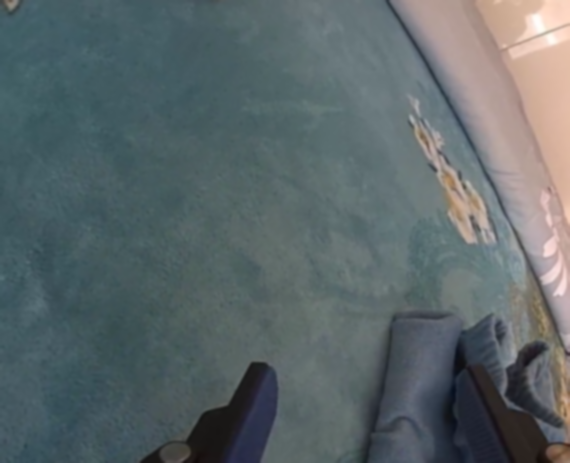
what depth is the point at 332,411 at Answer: 0.192 m.
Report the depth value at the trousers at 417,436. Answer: 0.189 m.
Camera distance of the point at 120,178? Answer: 0.149 m.
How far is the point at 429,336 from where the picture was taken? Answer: 0.228 m.
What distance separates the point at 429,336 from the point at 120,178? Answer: 0.183 m.
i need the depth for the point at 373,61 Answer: 0.411 m.
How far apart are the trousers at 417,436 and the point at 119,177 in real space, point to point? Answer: 0.183 m.
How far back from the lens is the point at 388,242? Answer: 0.296 m.
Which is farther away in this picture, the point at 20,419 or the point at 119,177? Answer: The point at 119,177.
